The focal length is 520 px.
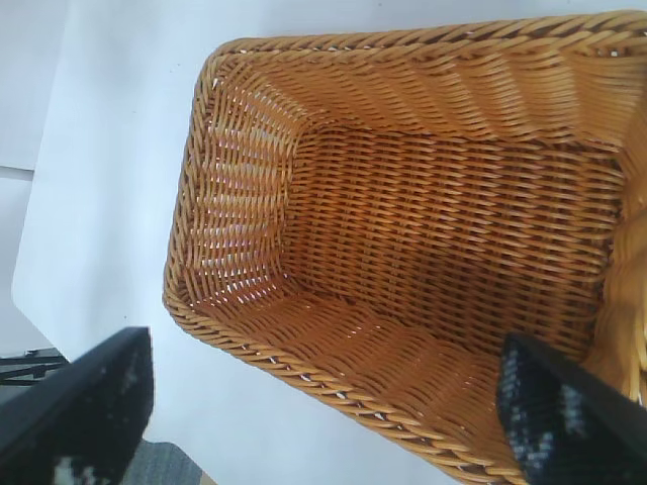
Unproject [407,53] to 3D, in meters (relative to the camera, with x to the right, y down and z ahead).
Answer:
(0.038, -0.085, 0.248)

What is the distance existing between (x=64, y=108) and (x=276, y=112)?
1.251ft

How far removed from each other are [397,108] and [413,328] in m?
0.132

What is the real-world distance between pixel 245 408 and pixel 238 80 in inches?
9.43

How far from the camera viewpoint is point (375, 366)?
271mm

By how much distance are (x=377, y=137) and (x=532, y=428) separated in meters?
0.261

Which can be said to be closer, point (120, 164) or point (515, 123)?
point (515, 123)

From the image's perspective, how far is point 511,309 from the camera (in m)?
0.282

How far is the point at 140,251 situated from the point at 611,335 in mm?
405

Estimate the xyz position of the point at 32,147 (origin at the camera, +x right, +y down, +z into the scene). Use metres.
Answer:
(-0.365, -0.104, 0.650)

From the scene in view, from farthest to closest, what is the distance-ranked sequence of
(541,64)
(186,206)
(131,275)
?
(131,275), (186,206), (541,64)

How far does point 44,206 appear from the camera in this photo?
0.620 metres

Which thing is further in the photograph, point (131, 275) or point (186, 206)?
point (131, 275)

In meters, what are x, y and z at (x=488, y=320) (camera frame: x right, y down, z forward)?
(0.090, 0.050, 0.289)

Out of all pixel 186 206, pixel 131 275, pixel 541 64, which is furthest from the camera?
pixel 131 275

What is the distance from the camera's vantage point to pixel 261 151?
1.196 ft

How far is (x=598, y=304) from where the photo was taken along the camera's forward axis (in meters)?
0.258

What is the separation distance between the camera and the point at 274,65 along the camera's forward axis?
1.008 ft

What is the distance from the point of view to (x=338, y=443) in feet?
1.118

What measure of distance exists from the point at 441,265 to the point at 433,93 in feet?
0.327

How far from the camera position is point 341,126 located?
36.1 centimetres

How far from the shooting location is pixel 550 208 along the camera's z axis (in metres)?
0.275

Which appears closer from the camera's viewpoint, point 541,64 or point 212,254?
point 541,64
